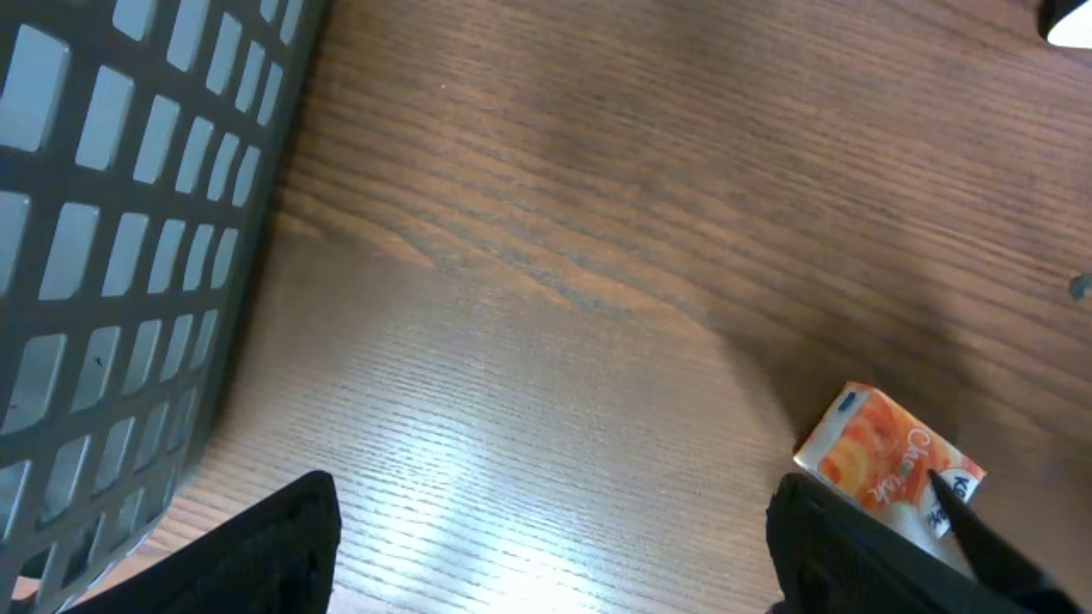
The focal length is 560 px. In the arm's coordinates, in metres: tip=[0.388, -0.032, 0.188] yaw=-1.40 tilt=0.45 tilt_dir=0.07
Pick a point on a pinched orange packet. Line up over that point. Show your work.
Pinched orange packet: at (871, 451)
Going straight down, the gripper lands at: (530, 368)
Error right in the picture ≈ 0.166 m
Error up in the picture ≈ -0.037 m
Picture right, in the arm's axes = (cos(yaw), sin(yaw)) = (cos(-1.40), sin(-1.40)) = (0.170, -0.985)
Picture up, in the arm's axes = (-sin(yaw), cos(yaw)) = (0.985, 0.170)
Move = error right × picture right + error up × picture up = 0.166 × (0.170, -0.985) + (-0.037) × (0.985, 0.170) = (-0.008, -0.170) m
Target = tip + move = (0.388, -0.032) + (-0.008, -0.170) = (0.380, -0.202) m
Length of the move = √((-0.008)² + (-0.170)²) = 0.170 m
Already lined up (within 0.02 m)? 0.170 ≥ 0.02, so no
